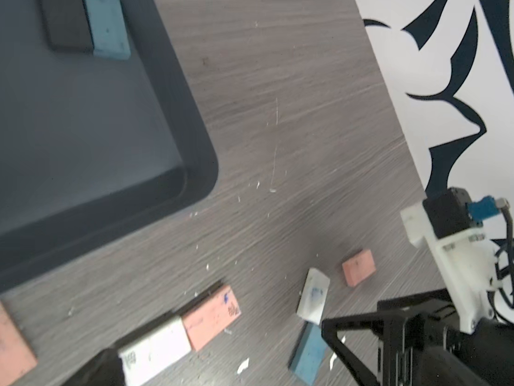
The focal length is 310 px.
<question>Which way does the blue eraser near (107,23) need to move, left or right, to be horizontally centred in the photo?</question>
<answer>right</answer>
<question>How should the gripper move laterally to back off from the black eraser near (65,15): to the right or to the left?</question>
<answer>right</answer>
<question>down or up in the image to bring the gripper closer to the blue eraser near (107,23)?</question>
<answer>up</answer>
